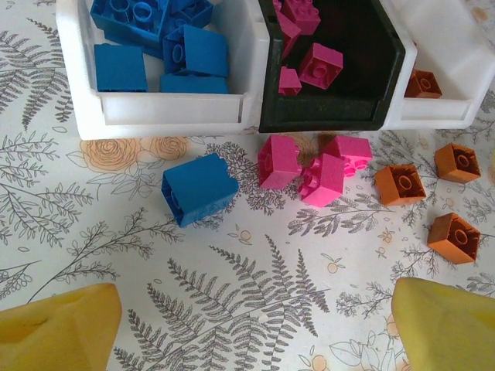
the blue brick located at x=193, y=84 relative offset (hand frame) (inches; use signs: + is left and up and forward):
1.7, 1.7, 6.2
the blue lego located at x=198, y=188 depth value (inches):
7.5
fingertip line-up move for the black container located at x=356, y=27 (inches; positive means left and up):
-3.7, 3.3
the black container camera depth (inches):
10.6
